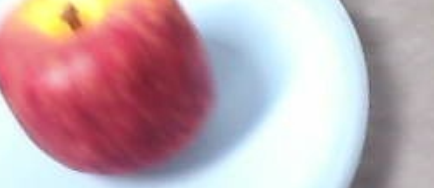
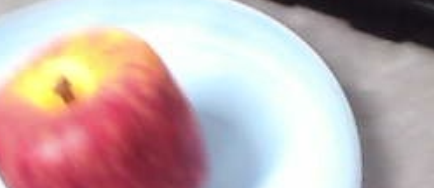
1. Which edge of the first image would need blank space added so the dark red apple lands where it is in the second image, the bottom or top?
Top
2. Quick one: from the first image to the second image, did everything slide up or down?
Down
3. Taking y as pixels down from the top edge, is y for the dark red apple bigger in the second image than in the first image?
Yes
